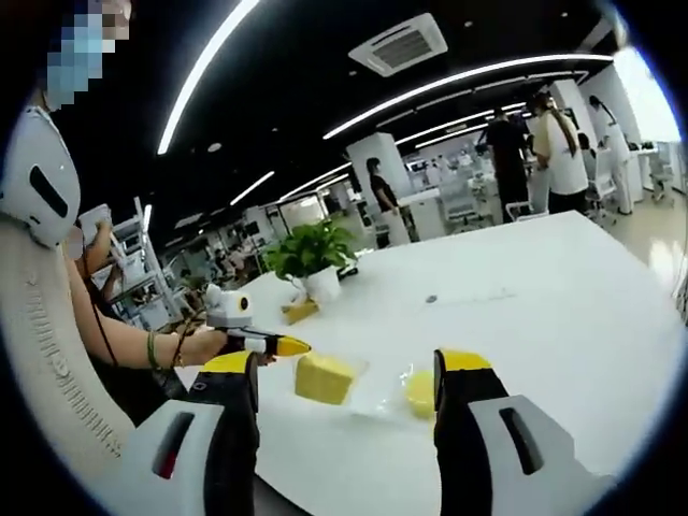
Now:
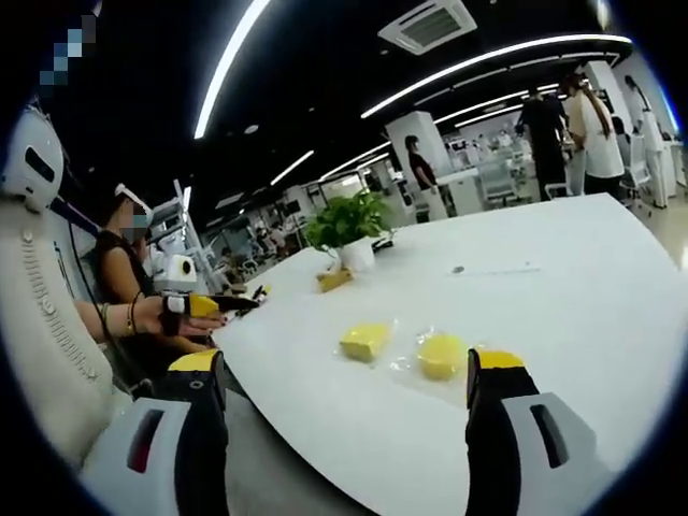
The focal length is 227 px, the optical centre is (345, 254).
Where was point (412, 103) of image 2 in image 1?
[374, 125]
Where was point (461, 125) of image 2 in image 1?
[422, 145]
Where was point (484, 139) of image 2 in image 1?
[443, 158]
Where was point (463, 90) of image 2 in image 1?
[426, 112]
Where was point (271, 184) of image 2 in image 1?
[230, 204]
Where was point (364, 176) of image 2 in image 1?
[323, 197]
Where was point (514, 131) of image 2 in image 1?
[474, 151]
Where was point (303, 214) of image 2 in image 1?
[262, 236]
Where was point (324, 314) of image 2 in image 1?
hidden
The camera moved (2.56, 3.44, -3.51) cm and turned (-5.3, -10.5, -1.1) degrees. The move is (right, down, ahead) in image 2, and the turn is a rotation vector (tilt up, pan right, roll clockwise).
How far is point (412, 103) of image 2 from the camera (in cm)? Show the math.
Same point in image 1: (374, 125)
Lens distortion: too large to triangulate
Depth by eye ≈ 463.0 cm
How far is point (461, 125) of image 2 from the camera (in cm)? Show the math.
Same point in image 1: (422, 145)
Lens distortion: too large to triangulate
Depth by eye ≈ 520.4 cm
